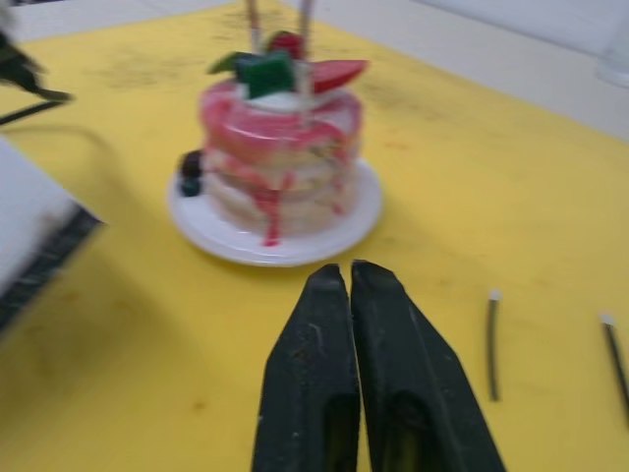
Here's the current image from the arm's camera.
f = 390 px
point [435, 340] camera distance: 2.7 inches
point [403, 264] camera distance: 8.1 inches
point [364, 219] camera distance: 8.1 inches
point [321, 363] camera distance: 2.5 inches
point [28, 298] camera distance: 4.7 inches
